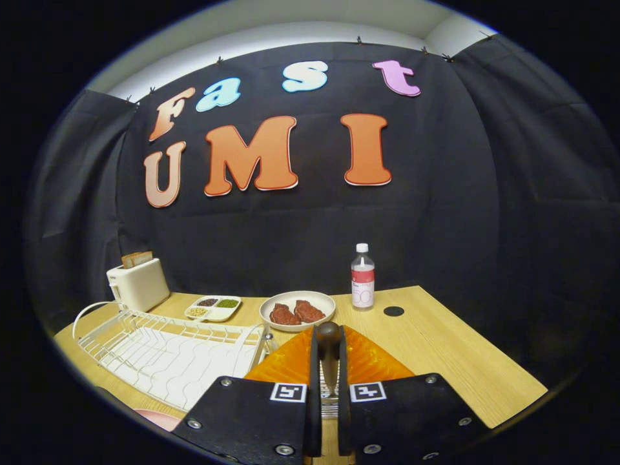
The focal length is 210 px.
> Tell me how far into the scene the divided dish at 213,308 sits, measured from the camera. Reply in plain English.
20.1 inches, roughly.
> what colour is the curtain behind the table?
black
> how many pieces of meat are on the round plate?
there are two pieces on the plate.
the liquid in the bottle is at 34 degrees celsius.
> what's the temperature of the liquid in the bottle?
it's at 34 degrees celsius.
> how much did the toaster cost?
can't tell from the photo
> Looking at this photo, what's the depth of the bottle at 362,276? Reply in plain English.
Roughly 18.7 inches.
